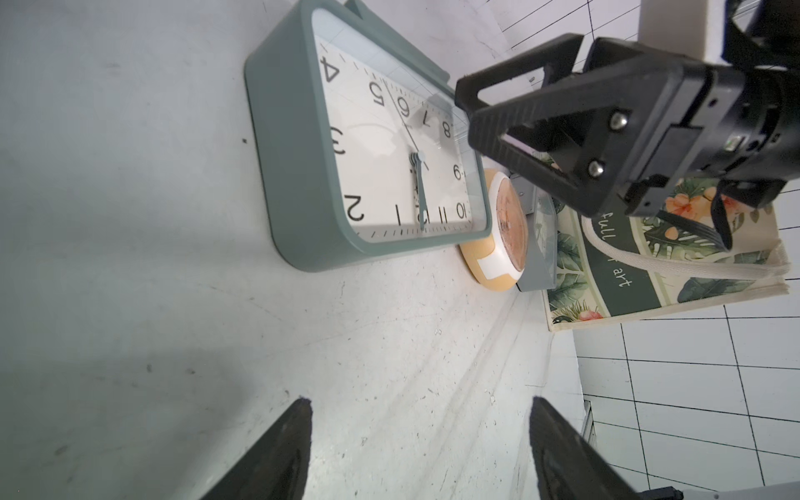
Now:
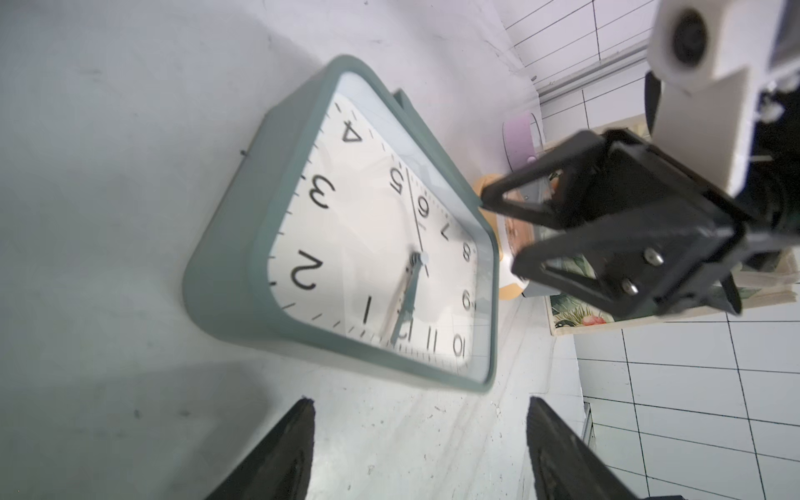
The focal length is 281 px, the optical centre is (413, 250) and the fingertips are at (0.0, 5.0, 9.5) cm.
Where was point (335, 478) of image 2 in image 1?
[329, 444]
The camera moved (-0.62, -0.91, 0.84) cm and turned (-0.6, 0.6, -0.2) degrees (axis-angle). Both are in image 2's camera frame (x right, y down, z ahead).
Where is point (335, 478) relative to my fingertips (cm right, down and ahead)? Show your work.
Same point in image 1: (329, 444)
Lens distortion: small
With the camera's turn undone = (329, 444) rotated by (0.6, -0.6, 0.2) degrees = (326, 440)
Disparity in y = 440 - 478 = -38 px
Pixels from centre = 440 - 250 = 190 px
Depth = (focal length × move down - pixels from centre × move ahead) / disparity = (281 × (-0.91) - 190 × 0.84) / (-38) = (-255.71 - 159.6) / (-38) = -415.31 / (-38) = 10.9 cm
Right of the camera ≈ -3.1 cm
Down from the camera ≈ 8.3 cm
Offset = (right, down, depth) - fingertips = (-3.1, 8.3, 10.9) - (0.0, 5.0, 9.5) = (-3.1, 3.3, 1.4) cm
Is that point where the fingertips would close? no
